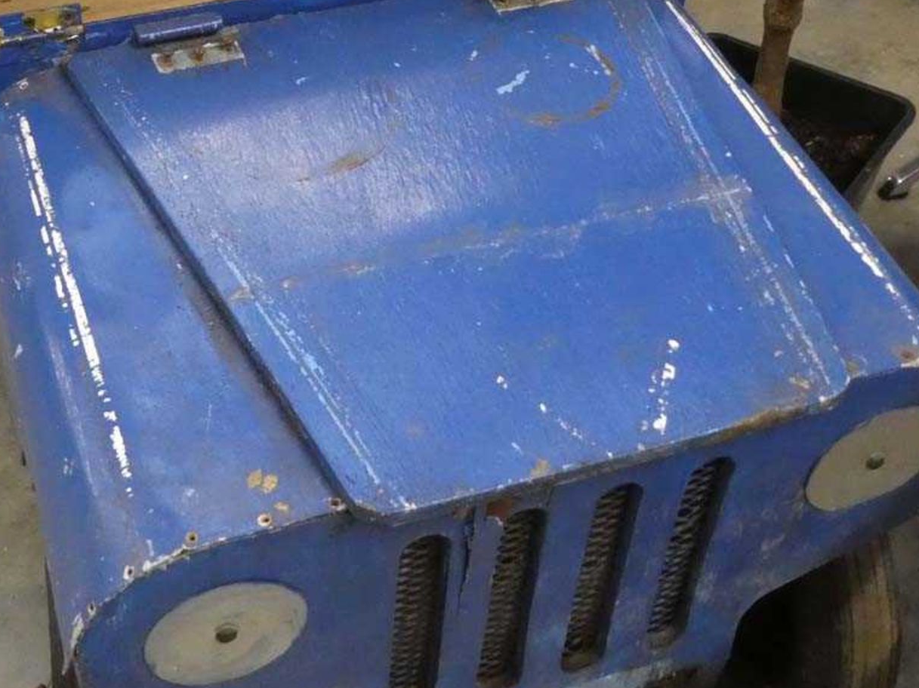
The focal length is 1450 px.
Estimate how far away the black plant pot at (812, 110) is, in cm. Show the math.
Edges: (712, 32), (861, 205)
Actual span ≈ 37.8 cm
Span in the image = sqrt((861 - 712)^2 + (205 - 32)^2) = 228 px
Depth = focal length * actual span / span in the image = 1450 * 37.8 / 228 = 240.4 cm
